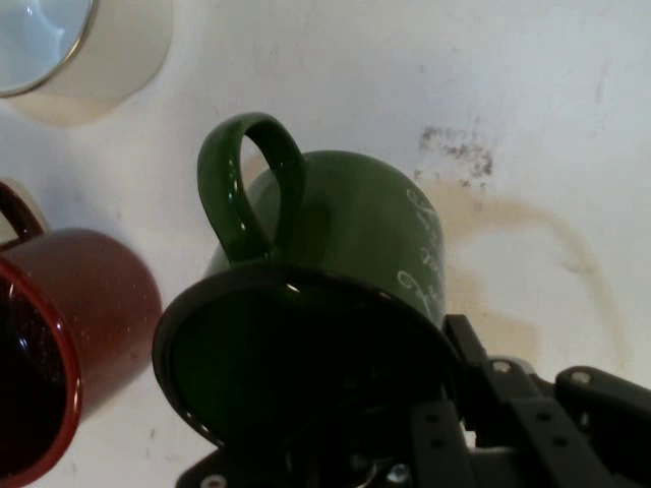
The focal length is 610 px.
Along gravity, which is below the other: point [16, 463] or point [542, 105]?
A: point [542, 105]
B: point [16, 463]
A
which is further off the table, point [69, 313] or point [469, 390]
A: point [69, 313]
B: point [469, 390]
B
